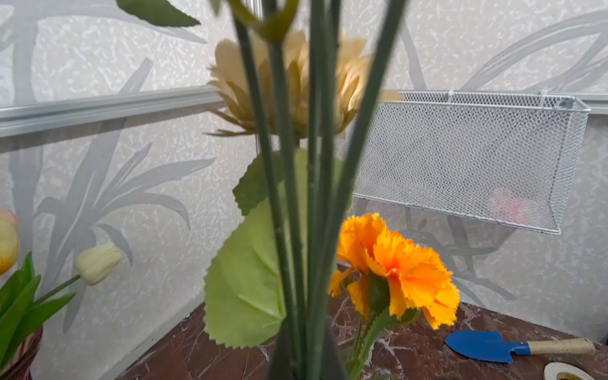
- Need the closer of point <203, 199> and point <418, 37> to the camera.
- point <418, 37>
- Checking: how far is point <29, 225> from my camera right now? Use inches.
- 16.1 in
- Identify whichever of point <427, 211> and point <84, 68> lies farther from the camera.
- point <427, 211>
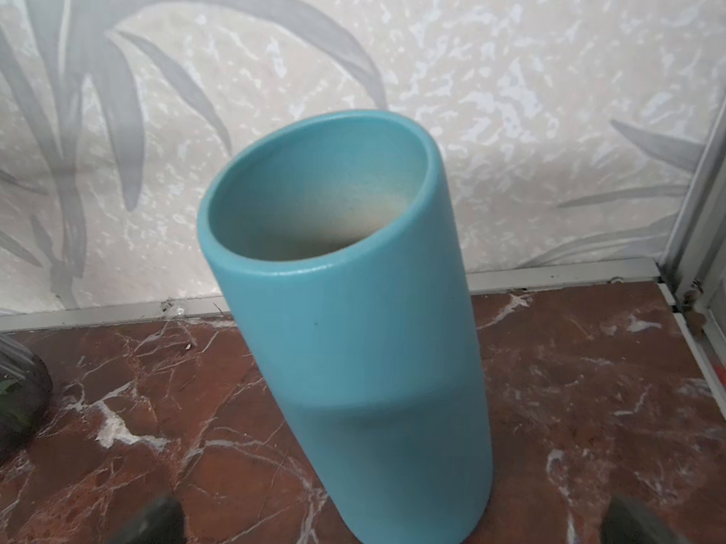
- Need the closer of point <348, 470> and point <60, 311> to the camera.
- point <348, 470>
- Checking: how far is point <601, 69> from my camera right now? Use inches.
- 10.7 in
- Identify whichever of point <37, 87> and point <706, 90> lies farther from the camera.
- point <37, 87>
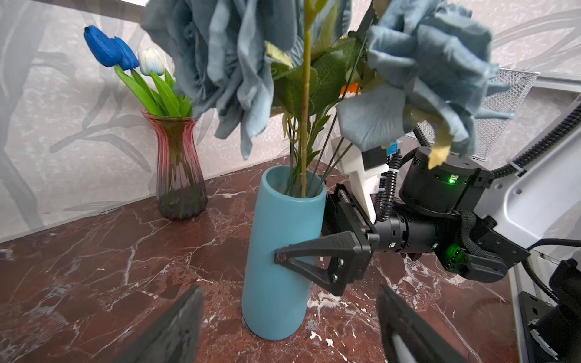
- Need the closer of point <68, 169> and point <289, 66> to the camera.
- point <289, 66>
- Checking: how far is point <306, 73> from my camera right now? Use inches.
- 5.3 in
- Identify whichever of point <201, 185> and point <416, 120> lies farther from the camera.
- point <201, 185>
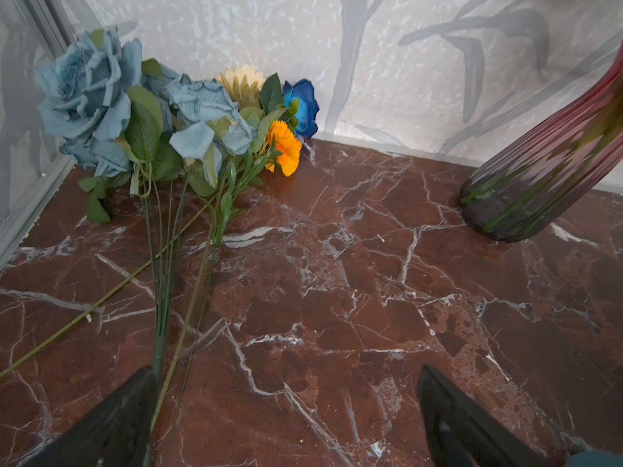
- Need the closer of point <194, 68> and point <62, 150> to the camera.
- point <62, 150>
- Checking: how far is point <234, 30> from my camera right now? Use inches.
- 13.2 in
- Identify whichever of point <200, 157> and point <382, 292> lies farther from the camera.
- point <382, 292>
